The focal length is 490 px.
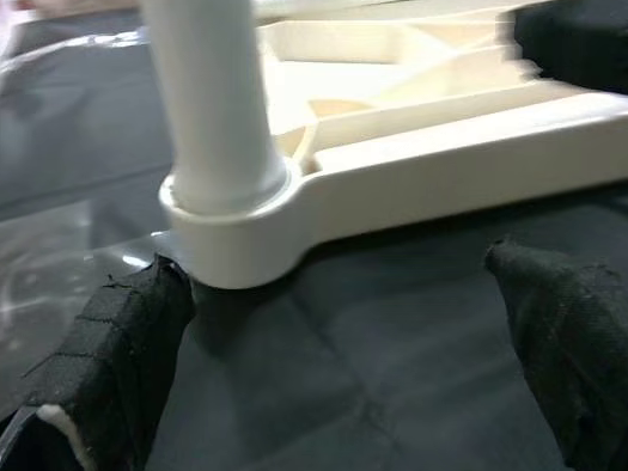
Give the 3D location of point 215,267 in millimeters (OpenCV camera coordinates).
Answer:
(-35, 11, 173)

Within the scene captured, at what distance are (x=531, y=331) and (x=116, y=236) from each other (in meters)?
0.176

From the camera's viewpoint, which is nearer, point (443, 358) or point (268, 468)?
point (268, 468)

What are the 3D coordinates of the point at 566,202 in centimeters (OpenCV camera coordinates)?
(11.0, -1.4, 21.1)

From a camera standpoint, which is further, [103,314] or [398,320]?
[398,320]

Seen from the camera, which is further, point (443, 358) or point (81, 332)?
point (443, 358)

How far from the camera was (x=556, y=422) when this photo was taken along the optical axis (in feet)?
0.266

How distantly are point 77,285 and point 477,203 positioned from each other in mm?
162

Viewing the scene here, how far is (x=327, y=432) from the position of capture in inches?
5.15

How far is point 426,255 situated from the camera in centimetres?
18.9

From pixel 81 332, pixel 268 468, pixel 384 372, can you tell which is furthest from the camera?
pixel 384 372

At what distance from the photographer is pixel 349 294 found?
0.173 meters

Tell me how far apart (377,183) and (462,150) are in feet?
0.113

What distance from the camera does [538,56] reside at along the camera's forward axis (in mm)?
153

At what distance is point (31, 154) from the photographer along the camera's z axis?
0.291 metres

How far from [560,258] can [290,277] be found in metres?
0.111

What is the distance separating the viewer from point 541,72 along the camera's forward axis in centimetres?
15.7

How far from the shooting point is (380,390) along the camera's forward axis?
0.141 meters

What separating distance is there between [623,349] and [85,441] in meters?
0.073

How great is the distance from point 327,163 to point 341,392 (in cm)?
8.4

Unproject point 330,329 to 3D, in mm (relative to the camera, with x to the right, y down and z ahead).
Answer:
(5, 31, 161)

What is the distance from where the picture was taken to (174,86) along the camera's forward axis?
0.139 meters

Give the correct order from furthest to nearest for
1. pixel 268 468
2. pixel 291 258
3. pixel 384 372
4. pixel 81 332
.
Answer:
1. pixel 291 258
2. pixel 384 372
3. pixel 268 468
4. pixel 81 332
